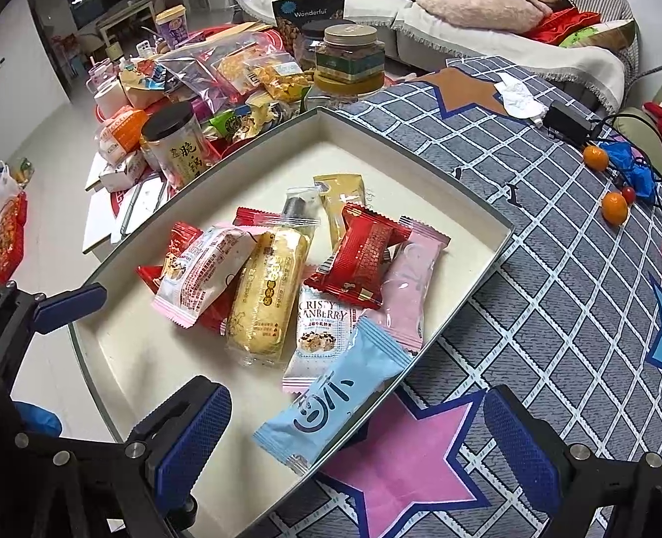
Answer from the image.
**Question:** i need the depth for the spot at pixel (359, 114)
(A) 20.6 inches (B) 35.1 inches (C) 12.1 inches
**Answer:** (C) 12.1 inches

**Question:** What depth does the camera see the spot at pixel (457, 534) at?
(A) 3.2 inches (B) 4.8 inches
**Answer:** (B) 4.8 inches

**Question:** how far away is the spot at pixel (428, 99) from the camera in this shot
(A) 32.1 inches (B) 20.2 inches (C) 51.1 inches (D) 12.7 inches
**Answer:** (D) 12.7 inches

